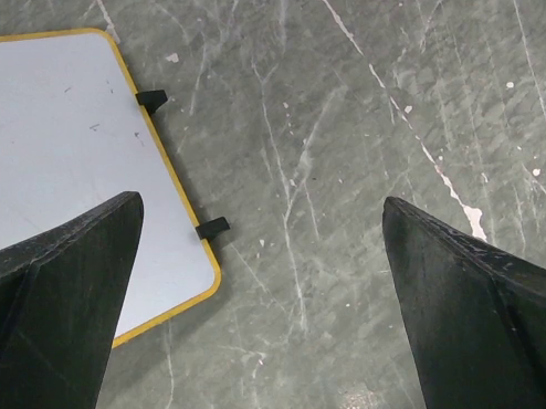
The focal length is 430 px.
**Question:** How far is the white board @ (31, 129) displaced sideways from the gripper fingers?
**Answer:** 21 cm left, more or less.

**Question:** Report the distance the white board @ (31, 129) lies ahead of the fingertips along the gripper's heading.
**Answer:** The white board @ (31, 129) is 17 cm ahead.

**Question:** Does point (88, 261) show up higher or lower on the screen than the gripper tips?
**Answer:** Point (88, 261) is lower in the photo.

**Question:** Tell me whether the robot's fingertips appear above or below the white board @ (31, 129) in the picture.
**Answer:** The robot's fingertips appear below the white board @ (31, 129) in the picture.

